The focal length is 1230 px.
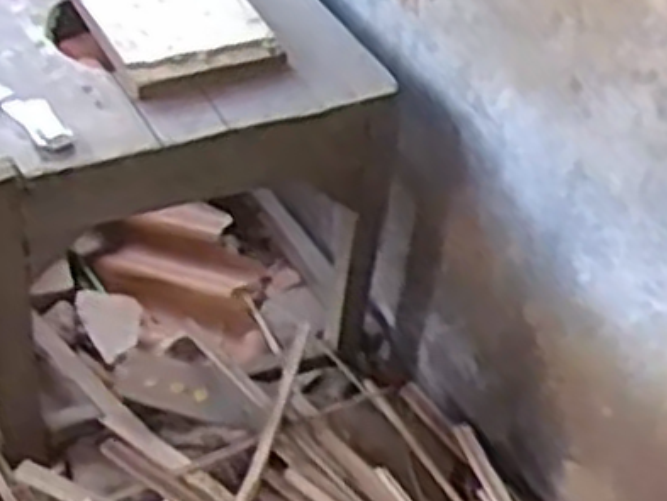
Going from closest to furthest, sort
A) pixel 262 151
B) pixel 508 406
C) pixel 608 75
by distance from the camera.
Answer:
pixel 608 75 < pixel 262 151 < pixel 508 406

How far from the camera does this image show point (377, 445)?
1.291 metres

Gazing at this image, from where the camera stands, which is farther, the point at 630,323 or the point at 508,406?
the point at 508,406

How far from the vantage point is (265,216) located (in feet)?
5.139

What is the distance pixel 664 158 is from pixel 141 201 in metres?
0.440

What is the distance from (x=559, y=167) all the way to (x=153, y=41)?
383 mm

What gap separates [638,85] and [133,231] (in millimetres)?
760

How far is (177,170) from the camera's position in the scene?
1.068 meters

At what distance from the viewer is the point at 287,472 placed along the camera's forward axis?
4.060 feet

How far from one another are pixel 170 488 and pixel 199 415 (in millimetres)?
109

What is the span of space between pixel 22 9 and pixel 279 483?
20.79 inches

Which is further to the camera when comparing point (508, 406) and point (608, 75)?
point (508, 406)

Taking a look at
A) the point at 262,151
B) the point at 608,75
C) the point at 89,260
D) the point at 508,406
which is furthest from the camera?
the point at 89,260

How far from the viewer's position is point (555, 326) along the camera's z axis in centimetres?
114.3

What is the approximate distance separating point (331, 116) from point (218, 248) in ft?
1.365

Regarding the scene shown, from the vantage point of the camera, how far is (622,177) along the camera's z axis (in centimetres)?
99.6

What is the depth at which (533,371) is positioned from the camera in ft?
3.936

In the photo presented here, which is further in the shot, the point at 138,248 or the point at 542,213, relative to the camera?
the point at 138,248

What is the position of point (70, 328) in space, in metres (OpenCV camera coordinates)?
(-0.305, 0.091, 1.413)

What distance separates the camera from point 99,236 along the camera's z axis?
1524mm

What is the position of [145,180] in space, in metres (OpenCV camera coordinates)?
(-0.163, -0.060, 1.060)

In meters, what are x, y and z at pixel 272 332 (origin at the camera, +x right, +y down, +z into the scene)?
(-0.072, 0.096, 1.450)

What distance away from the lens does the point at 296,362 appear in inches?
52.66
